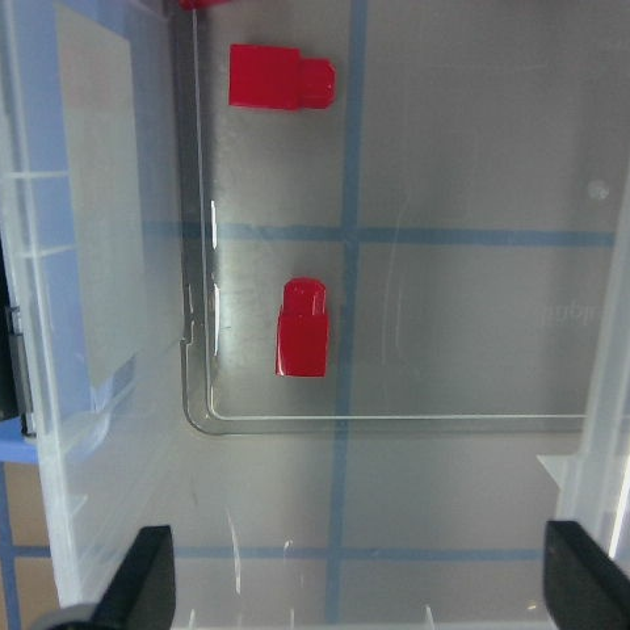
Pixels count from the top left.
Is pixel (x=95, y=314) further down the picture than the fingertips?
No.
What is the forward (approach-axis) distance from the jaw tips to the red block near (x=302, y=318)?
About 20.8 centimetres.
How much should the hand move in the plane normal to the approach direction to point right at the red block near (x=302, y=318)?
1.7 centimetres left, 3.4 centimetres up.
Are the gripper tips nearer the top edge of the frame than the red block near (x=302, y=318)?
No.
